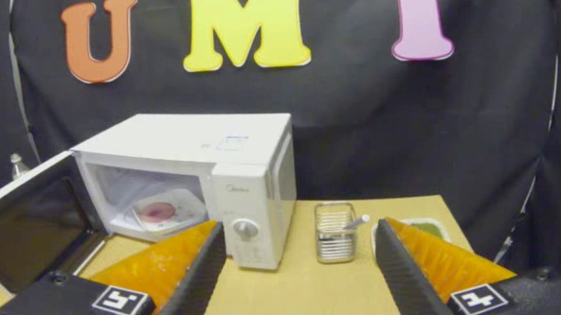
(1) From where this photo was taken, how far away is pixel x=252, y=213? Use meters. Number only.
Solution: 0.470
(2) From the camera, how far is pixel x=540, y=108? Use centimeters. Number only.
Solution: 64.7
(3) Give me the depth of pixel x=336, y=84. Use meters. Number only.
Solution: 0.741
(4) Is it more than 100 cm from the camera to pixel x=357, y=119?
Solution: no
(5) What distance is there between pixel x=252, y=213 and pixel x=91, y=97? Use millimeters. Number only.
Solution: 753
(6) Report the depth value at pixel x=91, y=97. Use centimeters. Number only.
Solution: 84.2
